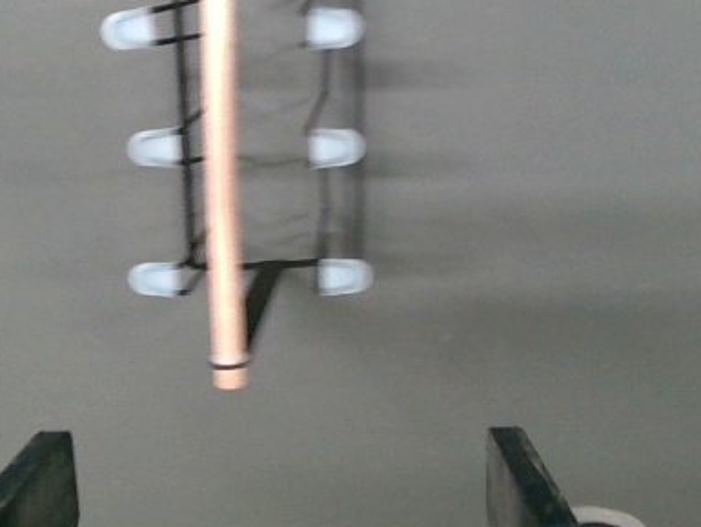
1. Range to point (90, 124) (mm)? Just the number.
520
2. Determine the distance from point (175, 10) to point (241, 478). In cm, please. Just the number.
38.1
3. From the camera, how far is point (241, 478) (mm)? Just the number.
606
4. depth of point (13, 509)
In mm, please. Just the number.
124
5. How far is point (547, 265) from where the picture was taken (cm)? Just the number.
54.7
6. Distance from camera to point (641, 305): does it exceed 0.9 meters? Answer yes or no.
No
